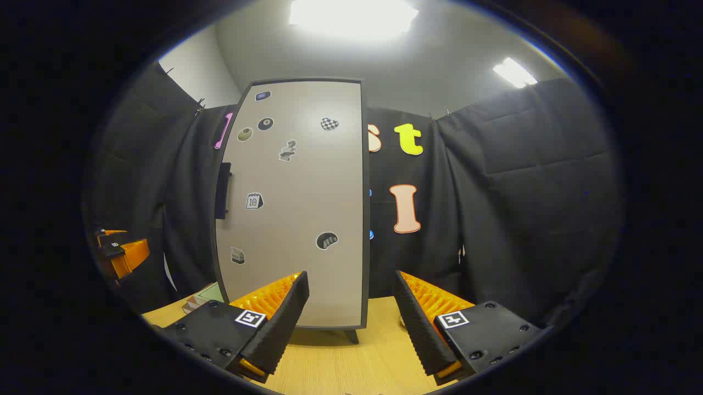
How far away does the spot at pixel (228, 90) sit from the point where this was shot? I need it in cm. ~143.2 centimetres.
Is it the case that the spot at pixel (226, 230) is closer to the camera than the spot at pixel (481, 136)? Yes.
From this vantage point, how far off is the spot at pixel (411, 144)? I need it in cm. ~107.6 centimetres.
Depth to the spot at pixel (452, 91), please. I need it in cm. ~137.3 centimetres.
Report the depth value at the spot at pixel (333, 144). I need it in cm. ~40.6 centimetres.
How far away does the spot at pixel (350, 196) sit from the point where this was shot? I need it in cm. ~40.2 centimetres.
